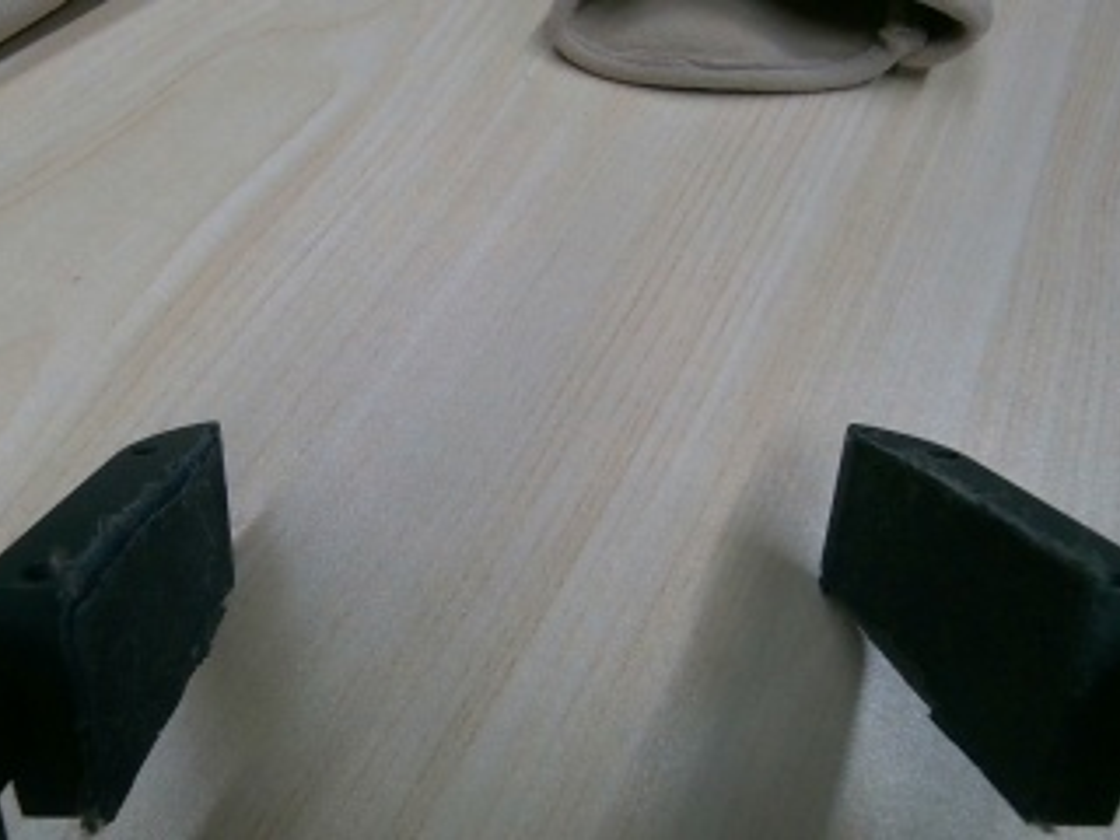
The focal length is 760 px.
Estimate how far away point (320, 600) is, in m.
0.101
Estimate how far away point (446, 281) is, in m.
0.127
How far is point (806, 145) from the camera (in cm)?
14.3
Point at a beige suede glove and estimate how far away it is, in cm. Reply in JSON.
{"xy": [715, 43], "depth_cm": 15.7}
